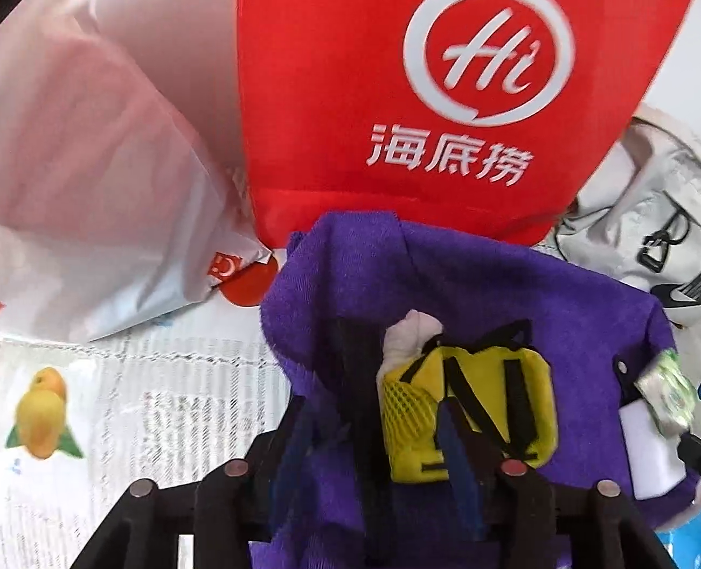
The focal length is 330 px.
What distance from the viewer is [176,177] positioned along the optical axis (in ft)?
0.490

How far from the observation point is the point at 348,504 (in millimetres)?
138

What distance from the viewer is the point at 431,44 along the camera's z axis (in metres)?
0.115

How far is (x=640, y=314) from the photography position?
0.735 feet

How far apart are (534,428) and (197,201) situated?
231 millimetres

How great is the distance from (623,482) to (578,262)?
0.657ft

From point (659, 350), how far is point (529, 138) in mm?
237

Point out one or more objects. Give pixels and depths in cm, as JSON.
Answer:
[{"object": "yellow pouch", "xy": [483, 410], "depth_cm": 16.3}]

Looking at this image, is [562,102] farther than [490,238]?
No

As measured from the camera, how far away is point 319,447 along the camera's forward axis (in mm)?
145

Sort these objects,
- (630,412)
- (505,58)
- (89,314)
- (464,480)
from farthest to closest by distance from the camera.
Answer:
(630,412), (89,314), (505,58), (464,480)

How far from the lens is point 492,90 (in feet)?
0.436

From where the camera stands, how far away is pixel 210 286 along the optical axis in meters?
0.201

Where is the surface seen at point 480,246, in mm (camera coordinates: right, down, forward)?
(88, -27, 212)

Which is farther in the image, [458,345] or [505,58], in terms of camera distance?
[458,345]

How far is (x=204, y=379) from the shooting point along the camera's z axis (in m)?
0.174

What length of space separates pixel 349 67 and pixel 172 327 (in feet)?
0.581

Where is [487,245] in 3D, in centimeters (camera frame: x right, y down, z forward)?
(9.3, -2.8, 21.2)
